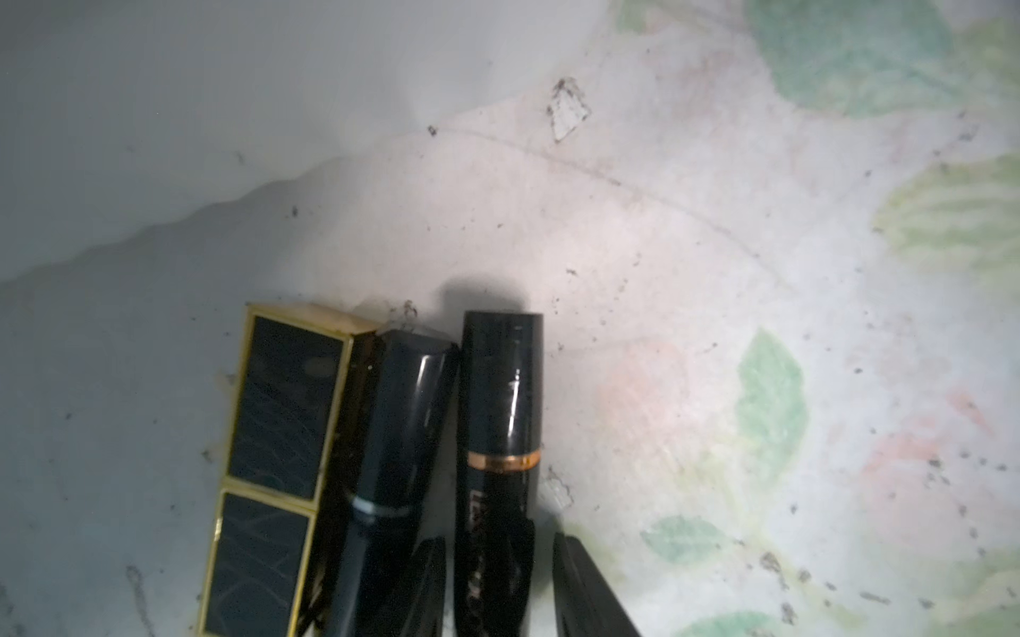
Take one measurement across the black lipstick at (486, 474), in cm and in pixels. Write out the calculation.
Real size ≈ 1.8 cm
Opposite edges: (457, 473), (538, 476)
Size in the image = √((538 - 457)² + (476 - 473)²) = 81 px
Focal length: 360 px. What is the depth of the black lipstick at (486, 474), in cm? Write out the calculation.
Distance from the camera = focal length · real size / size in the image = 360 · 1.8 / 81 = 8.0 cm
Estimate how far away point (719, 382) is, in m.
0.090
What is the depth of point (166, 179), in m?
0.088
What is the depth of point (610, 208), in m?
0.086
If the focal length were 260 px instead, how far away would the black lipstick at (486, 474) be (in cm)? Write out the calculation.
Distance from the camera = focal length · real size / size in the image = 260 · 1.8 / 81 = 5.8 cm
